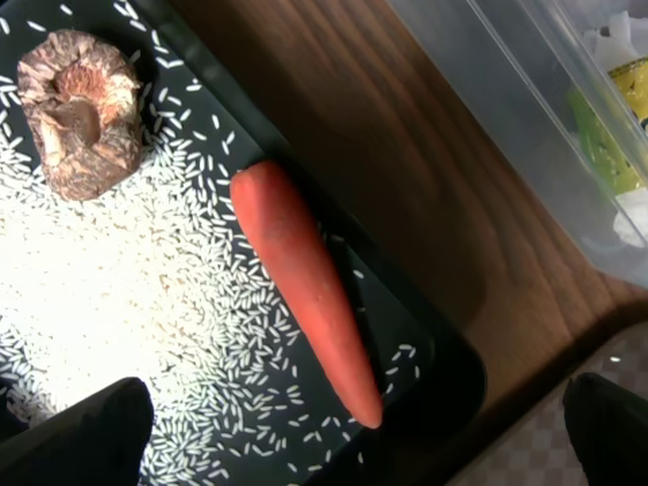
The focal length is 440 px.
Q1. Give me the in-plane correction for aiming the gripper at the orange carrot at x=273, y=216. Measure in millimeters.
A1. 35 millimeters to the left and 2 millimeters up to line up with the orange carrot.

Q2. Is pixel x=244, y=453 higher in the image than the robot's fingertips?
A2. No.

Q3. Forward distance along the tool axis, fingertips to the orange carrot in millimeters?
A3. It's 97 millimeters.

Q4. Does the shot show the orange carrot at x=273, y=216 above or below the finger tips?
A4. The orange carrot at x=273, y=216 appears above the finger tips in the shot.

